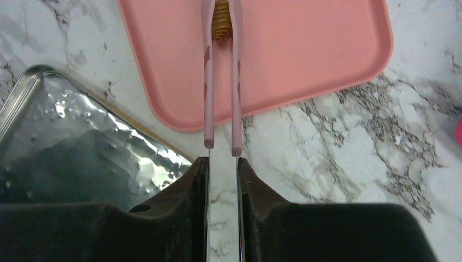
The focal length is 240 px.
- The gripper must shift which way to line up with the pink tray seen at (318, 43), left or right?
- Should be right.
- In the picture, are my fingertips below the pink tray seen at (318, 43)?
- Yep.
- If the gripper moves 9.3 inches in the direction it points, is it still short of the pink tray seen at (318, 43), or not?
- nope
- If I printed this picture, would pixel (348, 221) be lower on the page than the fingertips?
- Yep.
